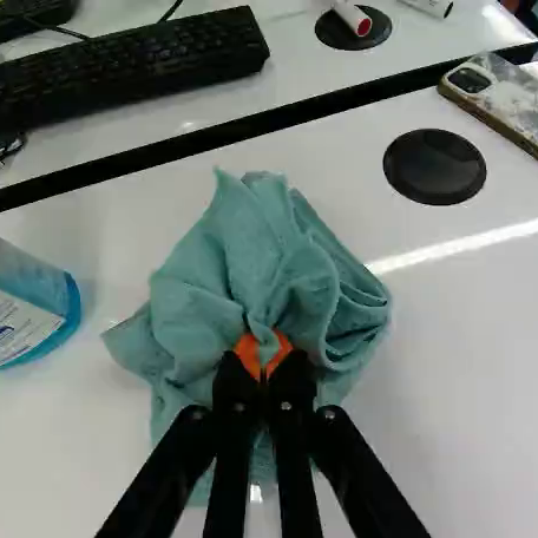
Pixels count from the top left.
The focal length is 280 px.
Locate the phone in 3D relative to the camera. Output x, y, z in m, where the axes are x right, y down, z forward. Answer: (0.262, -0.175, 0.261)
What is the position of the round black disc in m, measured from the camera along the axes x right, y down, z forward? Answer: (0.160, -0.117, 0.259)
